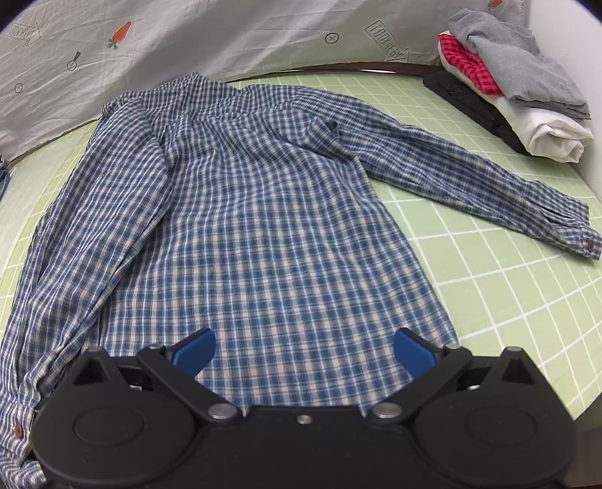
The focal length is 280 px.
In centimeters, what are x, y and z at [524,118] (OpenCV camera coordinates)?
(30.7, -20.1, 26.7)

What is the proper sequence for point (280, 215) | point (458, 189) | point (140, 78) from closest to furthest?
point (280, 215), point (458, 189), point (140, 78)

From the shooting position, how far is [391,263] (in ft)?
0.66

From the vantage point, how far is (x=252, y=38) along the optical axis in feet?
1.32

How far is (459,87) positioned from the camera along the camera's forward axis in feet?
1.28

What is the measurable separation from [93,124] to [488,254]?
2.377 feet

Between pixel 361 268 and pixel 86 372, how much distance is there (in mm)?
179

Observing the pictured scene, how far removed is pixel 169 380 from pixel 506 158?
46.4cm

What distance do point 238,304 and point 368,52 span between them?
54.6cm

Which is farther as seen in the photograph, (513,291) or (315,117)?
(315,117)

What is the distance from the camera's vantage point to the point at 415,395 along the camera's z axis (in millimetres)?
61

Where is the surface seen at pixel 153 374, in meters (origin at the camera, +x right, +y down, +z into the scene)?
(-0.045, 0.033, 0.068)

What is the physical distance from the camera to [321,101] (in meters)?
0.32

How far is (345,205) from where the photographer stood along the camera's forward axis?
0.22m

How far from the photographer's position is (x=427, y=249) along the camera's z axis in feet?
0.72

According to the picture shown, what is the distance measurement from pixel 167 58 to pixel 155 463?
0.62m

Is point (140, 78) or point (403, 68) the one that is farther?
point (403, 68)

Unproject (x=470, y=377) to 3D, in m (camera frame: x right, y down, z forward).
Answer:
(0.053, 0.038, 0.075)

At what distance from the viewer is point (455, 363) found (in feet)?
0.24

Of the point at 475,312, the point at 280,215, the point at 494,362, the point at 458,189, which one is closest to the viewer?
the point at 494,362

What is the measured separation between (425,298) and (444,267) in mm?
46

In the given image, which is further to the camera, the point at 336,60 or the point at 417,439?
the point at 336,60

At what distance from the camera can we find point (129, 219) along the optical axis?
0.21m
